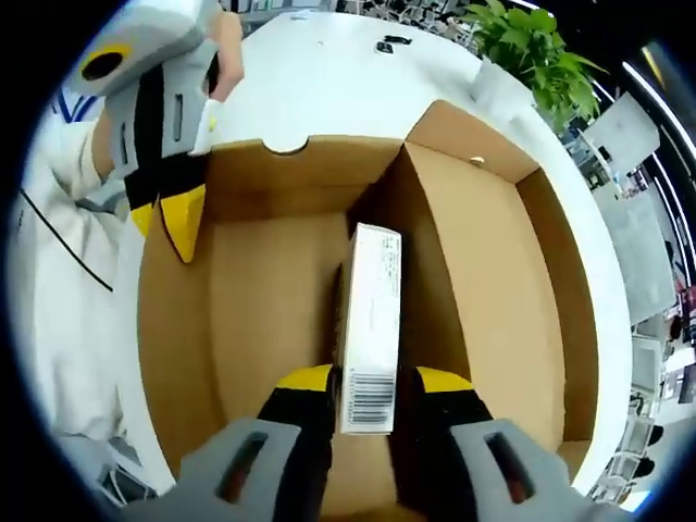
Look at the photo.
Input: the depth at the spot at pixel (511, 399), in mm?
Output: That's 99 mm.
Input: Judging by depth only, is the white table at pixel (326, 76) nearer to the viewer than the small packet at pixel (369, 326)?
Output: nope
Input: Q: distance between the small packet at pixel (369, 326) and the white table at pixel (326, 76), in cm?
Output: They're about 41.5 cm apart.
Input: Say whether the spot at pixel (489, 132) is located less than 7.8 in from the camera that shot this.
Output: yep
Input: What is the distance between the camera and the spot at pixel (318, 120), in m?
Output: The depth is 0.248 m.
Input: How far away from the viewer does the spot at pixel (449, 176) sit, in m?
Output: Roughly 0.139 m from the viewpoint.
